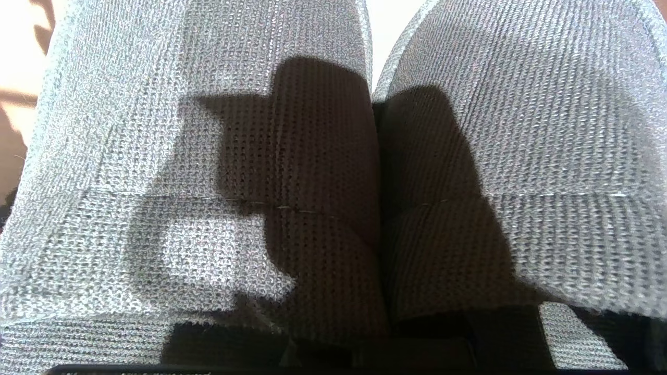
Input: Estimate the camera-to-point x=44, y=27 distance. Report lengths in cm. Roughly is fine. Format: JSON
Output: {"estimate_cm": 39}
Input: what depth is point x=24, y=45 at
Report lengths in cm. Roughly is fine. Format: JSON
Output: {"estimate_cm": 40}
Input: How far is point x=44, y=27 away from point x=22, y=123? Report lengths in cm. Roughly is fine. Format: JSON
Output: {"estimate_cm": 13}
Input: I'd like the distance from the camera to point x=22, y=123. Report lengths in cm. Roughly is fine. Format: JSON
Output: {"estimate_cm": 43}
